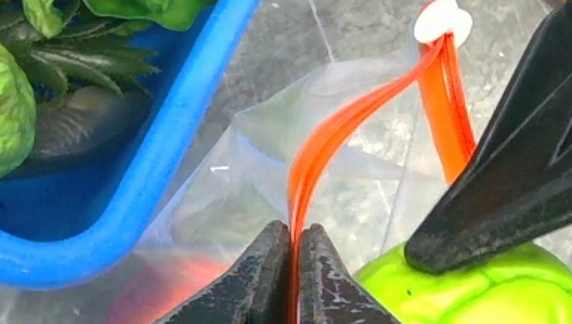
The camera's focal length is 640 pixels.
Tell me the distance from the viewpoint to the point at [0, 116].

Approx. 11.1 inches.

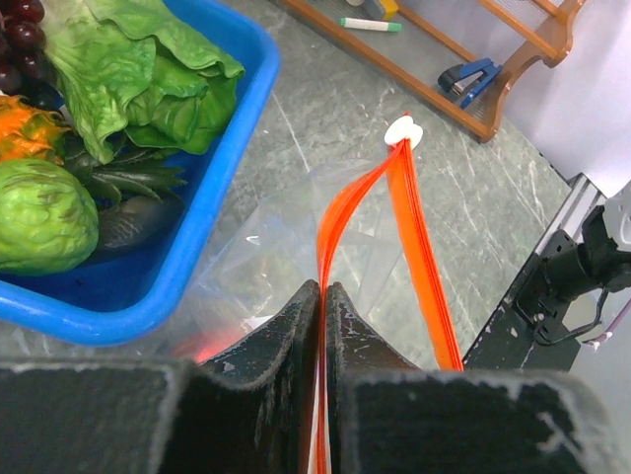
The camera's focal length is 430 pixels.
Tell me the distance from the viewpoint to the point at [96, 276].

Approx. 14.1 inches.

